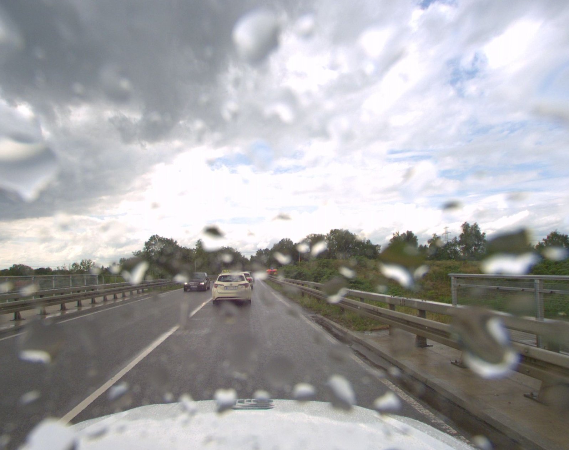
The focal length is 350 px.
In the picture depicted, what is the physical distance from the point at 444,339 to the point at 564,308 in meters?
4.32

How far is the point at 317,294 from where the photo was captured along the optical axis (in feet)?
46.5

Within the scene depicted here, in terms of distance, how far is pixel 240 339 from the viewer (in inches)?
292

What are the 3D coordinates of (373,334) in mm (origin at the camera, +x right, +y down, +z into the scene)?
(1954, 2431, 7773)

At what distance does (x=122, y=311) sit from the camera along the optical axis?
12.4 meters

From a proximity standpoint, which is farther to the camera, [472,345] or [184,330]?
[184,330]

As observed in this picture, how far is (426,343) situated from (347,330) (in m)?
2.19

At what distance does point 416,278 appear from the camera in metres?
82.0

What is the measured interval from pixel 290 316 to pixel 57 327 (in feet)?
23.0

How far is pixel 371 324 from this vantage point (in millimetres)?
8941

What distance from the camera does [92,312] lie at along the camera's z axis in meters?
11.9

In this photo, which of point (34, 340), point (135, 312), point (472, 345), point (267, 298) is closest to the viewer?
point (472, 345)

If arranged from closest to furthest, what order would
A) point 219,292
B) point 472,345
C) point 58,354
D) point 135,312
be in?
point 472,345 → point 58,354 → point 135,312 → point 219,292

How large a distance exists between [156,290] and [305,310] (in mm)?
16209

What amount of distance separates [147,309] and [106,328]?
14.5 ft

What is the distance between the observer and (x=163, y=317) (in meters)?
10.9

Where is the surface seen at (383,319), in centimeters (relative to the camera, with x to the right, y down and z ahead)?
(204, 196, 735)

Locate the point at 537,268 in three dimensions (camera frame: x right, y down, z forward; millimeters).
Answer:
(55324, 9950, 83744)

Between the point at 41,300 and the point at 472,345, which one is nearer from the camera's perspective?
the point at 472,345

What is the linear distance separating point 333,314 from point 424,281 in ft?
244

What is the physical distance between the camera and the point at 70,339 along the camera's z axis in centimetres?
705

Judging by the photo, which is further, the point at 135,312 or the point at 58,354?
the point at 135,312

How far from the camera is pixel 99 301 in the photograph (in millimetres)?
15726
